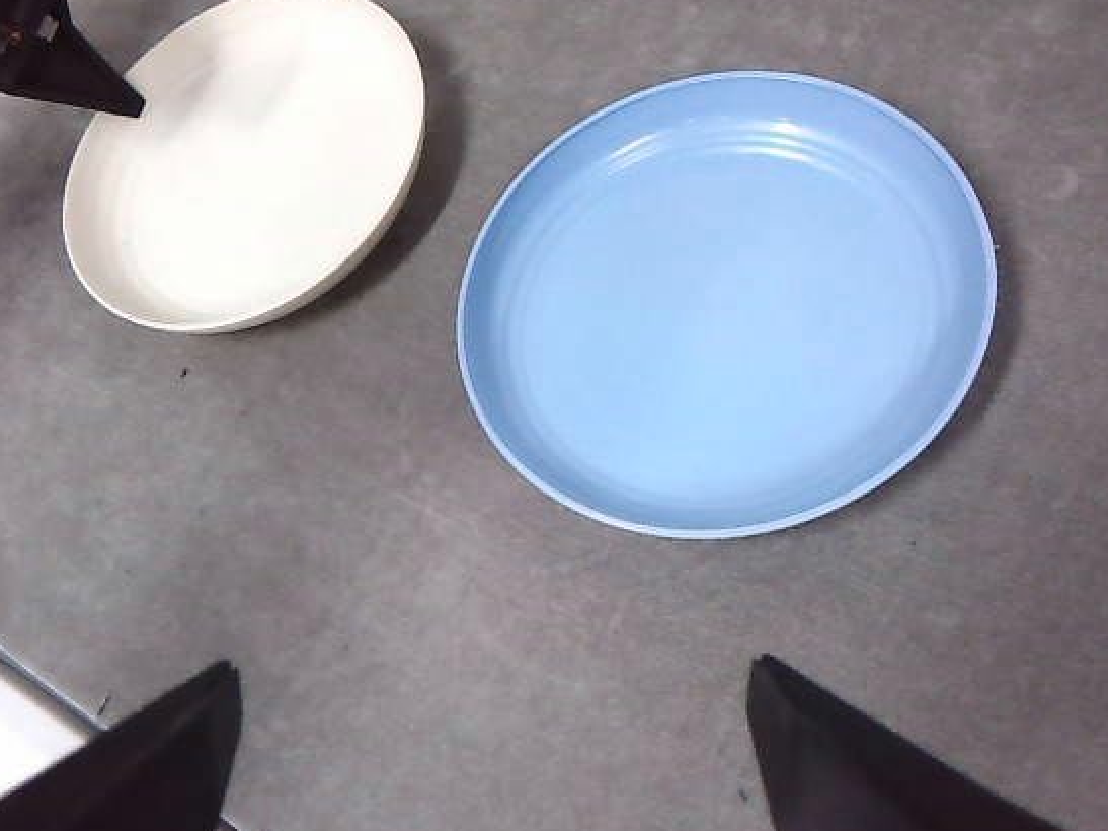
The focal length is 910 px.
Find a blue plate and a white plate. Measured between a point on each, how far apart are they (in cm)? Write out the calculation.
Blue plate: at (728, 294), depth ≈ 37.0 cm
White plate: at (219, 207), depth ≈ 47.0 cm
Offset in the image plane ≈ 24.4 cm
Depth offset = 47.0 - 37.0 = 10.0 cm
Total distance = √(offset in the image plane² + depth offset²) = √(24.4² + 10.0²) = 26.4 cm
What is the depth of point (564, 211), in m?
0.400
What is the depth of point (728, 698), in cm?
32.3
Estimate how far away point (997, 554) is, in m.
0.312
